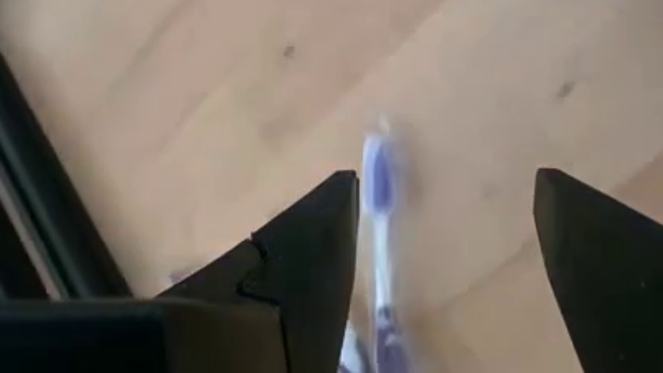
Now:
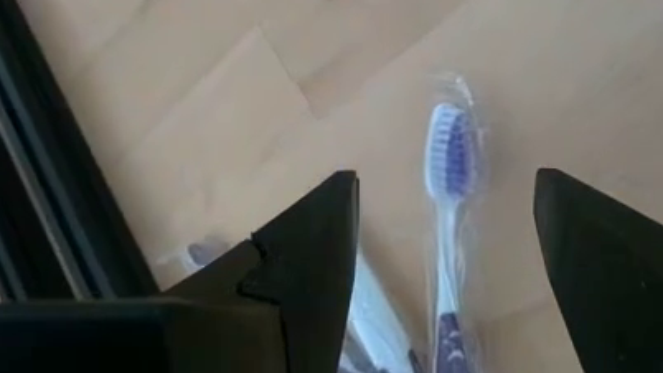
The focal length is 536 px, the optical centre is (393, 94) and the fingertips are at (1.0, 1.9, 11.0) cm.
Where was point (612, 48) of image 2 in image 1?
[496, 88]
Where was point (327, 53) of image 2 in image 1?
[280, 103]
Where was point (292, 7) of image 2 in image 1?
[251, 67]
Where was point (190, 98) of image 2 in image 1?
[170, 147]
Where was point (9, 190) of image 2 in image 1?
[4, 241]
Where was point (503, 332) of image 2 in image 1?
[429, 320]
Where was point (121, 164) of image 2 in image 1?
[110, 211]
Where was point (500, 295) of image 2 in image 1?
[425, 289]
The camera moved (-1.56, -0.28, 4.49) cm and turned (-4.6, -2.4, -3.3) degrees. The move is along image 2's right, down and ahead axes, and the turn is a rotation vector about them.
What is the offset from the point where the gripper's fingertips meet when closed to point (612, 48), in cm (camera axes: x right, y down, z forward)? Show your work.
Match in image 1: (496, 88)
Lens distortion: small
With the camera's turn undone = (496, 88) rotated by (4.6, 2.4, 3.3) degrees = (521, 51)
Disparity in x = 521 - 612 = -91 px
Pixels from centre = 521 - 393 = 128 px
Depth = (focal length * move right - pixels from centre * move ahead) / disparity = (536 * (-1.56) - 128 * 4.49) / (-91) = (-836.16 - 574.72) / (-91) = -1410.88 / (-91) = 15.5 cm
Right of the camera = (x - centre x) * depth / focal length = (612 - 393) * 15.5 / 536 = 6.3 cm
Down from the camera = (y - centre y) * depth / focal length = (48 - 94) * 15.5 / 536 = -1.3 cm
Offset = (right, down, depth) - fingertips = (6.3, -1.3, 15.5) - (1.0, 1.9, 11.0) = (5.3, -3.2, 4.5) cm
Would closing now pinch that exact spot? no
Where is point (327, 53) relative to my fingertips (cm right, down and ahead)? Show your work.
Match in image 1: (280, 103)
Lens distortion: small
With the camera's turn undone = (280, 103) rotated by (4.6, 2.4, 3.3) degrees = (304, 54)
Disparity in x = 304 - 327 = -23 px
Pixels from centre = 304 - 393 = -89 px
Depth = (focal length * move right - pixels from centre * move ahead) / disparity = (536 * (-1.56) - (-89) * 4.49) / (-23) = (-836.16 - (-399.61)) / (-23) = -436.55 / (-23) = 19.0 cm
Right of the camera = (x - centre x) * depth / focal length = (327 - 393) * 19.0 / 536 = -2.3 cm
Down from the camera = (y - centre y) * depth / focal length = (53 - 94) * 19.0 / 536 = -1.5 cm
Offset = (right, down, depth) - fingertips = (-2.3, -1.5, 19.0) - (1.0, 1.9, 11.0) = (-3.3, -3.4, 8.0) cm
Would closing now pinch that exact spot? no
